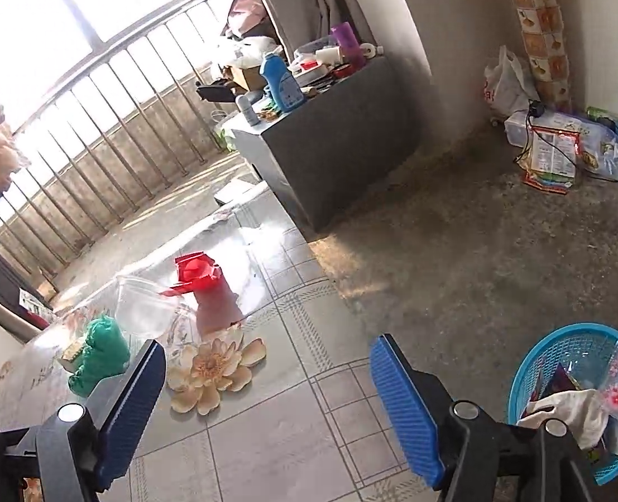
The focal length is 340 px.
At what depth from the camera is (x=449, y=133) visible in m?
1.18

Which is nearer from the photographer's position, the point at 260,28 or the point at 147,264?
the point at 147,264

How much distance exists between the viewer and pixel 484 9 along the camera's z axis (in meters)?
0.95

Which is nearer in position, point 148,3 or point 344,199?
point 344,199

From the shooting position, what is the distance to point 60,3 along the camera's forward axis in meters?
1.38

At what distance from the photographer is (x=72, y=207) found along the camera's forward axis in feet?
6.63

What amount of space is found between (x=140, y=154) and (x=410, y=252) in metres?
1.94

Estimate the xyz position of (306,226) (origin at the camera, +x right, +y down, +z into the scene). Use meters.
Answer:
(-0.010, -0.087, 1.232)

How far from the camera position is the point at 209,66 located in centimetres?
196.7

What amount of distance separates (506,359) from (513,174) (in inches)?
25.61

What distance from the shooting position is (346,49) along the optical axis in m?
1.02

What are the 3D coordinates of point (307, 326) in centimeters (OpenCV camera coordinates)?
(0.0, 6.6, 29.7)

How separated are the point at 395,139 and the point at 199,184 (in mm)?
1279

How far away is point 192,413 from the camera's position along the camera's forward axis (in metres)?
0.27

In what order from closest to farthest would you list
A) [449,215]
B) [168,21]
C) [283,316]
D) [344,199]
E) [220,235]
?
1. [283,316]
2. [220,235]
3. [449,215]
4. [344,199]
5. [168,21]

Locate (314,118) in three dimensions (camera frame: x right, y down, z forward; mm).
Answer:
(23, -406, 1002)

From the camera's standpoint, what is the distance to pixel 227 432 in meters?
0.24

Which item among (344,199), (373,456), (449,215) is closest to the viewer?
(373,456)

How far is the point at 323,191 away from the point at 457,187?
45.5cm

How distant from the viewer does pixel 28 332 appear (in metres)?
1.21

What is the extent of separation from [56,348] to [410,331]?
74.1 centimetres

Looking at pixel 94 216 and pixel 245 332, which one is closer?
pixel 245 332

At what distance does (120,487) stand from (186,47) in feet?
7.61
